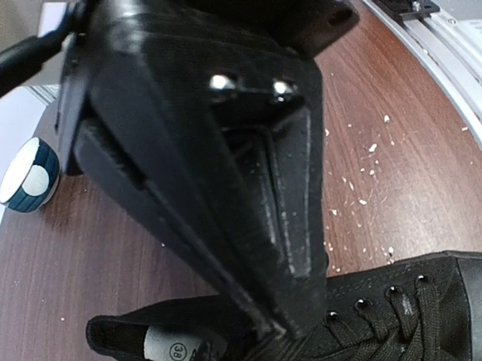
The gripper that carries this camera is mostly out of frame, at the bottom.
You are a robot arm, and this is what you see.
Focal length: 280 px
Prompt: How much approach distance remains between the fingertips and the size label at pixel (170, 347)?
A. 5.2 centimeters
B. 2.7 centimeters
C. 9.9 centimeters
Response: A

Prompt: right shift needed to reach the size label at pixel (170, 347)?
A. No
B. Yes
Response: A

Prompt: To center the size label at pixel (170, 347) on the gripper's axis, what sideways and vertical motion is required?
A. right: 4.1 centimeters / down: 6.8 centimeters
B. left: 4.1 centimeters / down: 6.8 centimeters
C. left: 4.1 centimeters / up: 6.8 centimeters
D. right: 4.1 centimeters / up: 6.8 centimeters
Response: B

